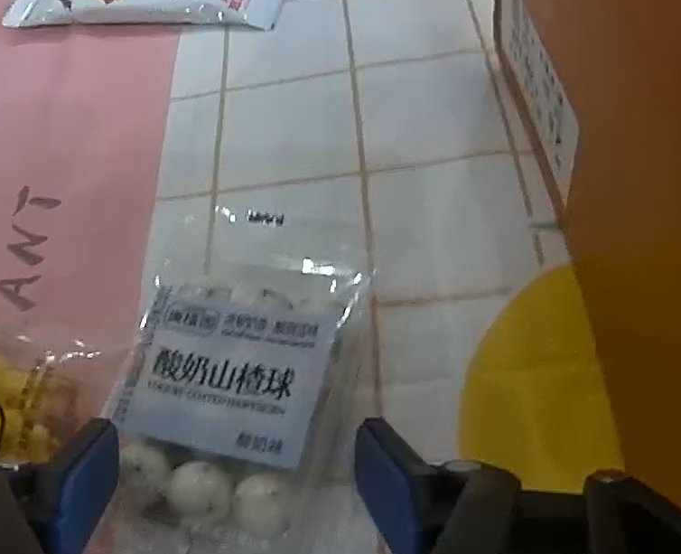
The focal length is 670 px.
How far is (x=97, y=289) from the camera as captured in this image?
0.649 feet

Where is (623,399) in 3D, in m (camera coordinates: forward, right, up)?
(0.150, 0.068, -0.029)

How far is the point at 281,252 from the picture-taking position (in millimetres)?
195

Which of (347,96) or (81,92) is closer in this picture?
(347,96)

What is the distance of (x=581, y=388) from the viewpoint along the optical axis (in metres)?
0.16

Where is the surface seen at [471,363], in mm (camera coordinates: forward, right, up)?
(169, 33, -22)

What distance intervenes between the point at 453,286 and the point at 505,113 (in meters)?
0.07

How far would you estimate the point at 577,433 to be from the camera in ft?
0.51

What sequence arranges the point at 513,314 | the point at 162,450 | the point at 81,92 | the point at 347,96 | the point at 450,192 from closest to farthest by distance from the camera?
the point at 162,450 < the point at 513,314 < the point at 450,192 < the point at 347,96 < the point at 81,92

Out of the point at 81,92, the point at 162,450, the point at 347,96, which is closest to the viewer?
the point at 162,450

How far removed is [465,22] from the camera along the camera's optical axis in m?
0.23

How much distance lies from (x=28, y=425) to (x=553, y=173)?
15.3 centimetres

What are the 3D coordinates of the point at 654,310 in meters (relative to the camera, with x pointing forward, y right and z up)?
(0.125, 0.063, -0.007)

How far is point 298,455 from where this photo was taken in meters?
0.14

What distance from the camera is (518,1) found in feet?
0.57

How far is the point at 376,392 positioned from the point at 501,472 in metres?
0.07

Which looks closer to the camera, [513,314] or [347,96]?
[513,314]

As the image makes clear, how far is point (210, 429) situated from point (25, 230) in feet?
0.39

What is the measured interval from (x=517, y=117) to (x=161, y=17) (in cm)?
15.0

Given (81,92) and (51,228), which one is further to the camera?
(81,92)

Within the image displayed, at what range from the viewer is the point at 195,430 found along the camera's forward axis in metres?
0.14

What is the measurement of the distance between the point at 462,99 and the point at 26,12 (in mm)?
204

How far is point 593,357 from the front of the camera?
16.6 centimetres
